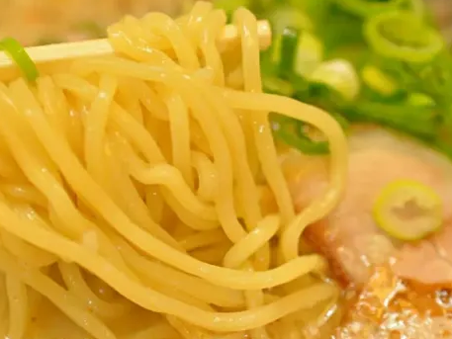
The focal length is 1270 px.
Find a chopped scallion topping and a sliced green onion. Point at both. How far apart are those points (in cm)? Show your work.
Chopped scallion topping: pixel (405, 65), depth ≈ 22.9 cm
Sliced green onion: pixel (403, 37), depth ≈ 23.3 cm
Gap across the image ≈ 0.6 cm
Depth gap = 23.3 − 22.9 = 0.4 cm
Straight-line distance = √(gap across the image² + depth gap²) = √(0.6² + 0.4²) = 0.7 cm
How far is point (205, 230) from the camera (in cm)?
20.7
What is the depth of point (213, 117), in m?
0.20
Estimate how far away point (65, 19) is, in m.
0.27
